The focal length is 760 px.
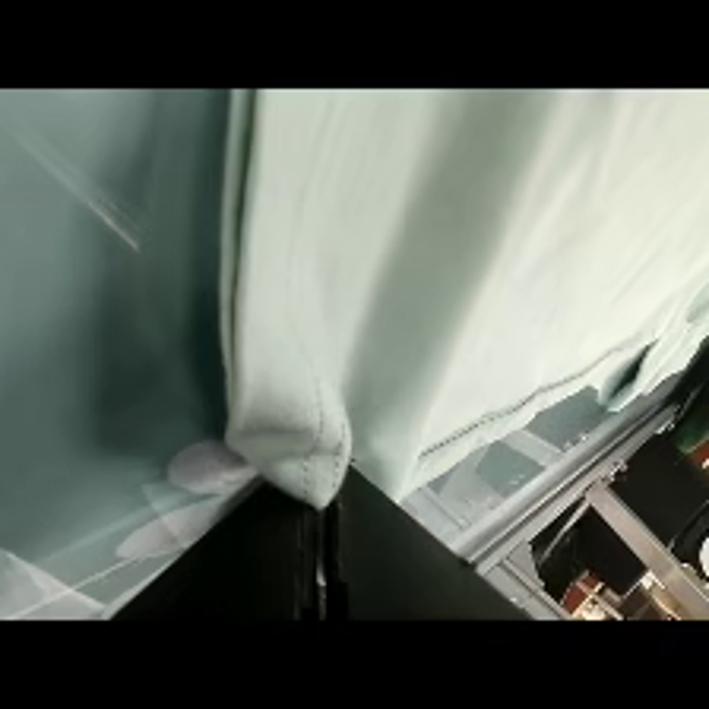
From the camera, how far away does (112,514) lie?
14.1 cm

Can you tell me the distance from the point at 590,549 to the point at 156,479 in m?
0.609

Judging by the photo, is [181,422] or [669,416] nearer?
[181,422]

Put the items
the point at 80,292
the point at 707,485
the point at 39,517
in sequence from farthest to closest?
the point at 707,485
the point at 39,517
the point at 80,292

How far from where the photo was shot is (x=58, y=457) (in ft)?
0.396

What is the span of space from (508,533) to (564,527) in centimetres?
18.5

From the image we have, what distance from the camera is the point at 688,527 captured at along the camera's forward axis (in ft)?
2.116

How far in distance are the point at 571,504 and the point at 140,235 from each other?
0.537 meters

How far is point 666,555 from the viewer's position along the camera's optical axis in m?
0.588

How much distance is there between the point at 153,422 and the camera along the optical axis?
0.435 feet

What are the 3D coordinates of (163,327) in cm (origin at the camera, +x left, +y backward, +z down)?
(2.6, -11.9, -0.6)

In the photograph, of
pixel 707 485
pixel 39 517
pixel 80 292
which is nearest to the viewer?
pixel 80 292

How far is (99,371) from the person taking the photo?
4.54 inches

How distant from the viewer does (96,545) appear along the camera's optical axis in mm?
144

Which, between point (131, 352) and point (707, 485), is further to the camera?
point (707, 485)

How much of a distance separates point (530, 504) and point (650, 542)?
147mm

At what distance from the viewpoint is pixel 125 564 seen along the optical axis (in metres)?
0.156

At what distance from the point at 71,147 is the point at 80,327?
28 mm

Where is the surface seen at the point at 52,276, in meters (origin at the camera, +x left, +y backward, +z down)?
(0.036, -0.099, -0.012)

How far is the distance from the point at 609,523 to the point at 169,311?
56.6cm

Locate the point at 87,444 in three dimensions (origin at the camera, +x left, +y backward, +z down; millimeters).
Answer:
(40, -124, 13)

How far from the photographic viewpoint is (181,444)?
14.3cm

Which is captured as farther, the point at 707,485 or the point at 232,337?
the point at 707,485
